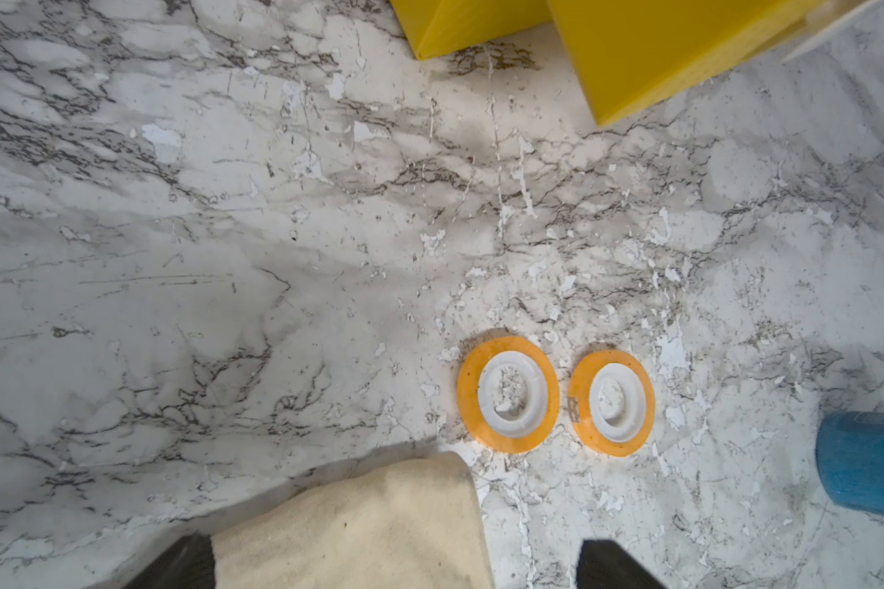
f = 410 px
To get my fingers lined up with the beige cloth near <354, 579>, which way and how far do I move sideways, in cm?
left: 1.7 centimeters
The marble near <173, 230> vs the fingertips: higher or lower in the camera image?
higher
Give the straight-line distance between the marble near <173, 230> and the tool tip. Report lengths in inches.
around 5.8 inches
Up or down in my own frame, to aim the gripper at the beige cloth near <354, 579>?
down
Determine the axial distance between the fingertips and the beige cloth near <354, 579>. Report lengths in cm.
around 4.6 centimeters
